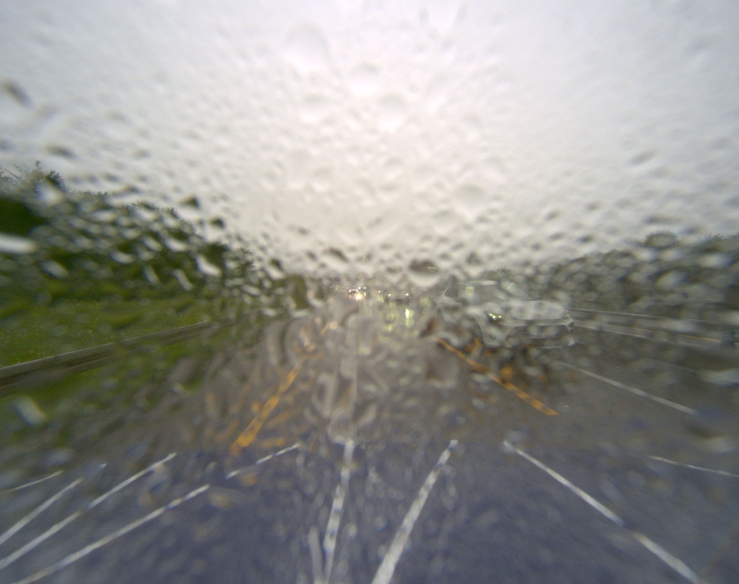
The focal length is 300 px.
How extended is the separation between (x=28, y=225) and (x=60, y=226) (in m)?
3.40

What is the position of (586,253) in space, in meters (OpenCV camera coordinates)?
(38.22, -6.77, 55.32)

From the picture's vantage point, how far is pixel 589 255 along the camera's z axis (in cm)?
5485

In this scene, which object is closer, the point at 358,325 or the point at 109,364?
the point at 109,364

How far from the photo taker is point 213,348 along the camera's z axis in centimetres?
779

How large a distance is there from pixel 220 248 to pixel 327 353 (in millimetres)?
42376

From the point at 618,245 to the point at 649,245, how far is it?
572 cm

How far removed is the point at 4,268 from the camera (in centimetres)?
2108

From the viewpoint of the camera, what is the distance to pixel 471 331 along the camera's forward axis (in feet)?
22.4

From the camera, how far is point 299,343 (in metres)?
8.80

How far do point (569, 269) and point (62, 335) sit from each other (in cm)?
6413

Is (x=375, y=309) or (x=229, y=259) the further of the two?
(x=229, y=259)

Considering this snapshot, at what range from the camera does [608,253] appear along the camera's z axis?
47850mm

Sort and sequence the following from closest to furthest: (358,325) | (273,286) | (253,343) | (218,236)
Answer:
(253,343) < (358,325) < (218,236) < (273,286)

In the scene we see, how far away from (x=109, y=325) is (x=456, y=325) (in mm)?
13137

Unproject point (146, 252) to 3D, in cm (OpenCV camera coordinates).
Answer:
(-2813, -492, 3617)

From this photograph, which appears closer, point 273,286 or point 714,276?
point 714,276

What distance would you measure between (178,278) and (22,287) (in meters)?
14.3

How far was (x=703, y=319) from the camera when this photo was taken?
468 inches

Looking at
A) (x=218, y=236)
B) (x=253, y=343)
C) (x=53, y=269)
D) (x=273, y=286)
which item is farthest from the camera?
(x=273, y=286)

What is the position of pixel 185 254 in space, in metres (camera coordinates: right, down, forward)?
(-24.92, -4.97, 39.10)

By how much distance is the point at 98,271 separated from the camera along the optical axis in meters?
27.0

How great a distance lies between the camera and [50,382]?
351cm
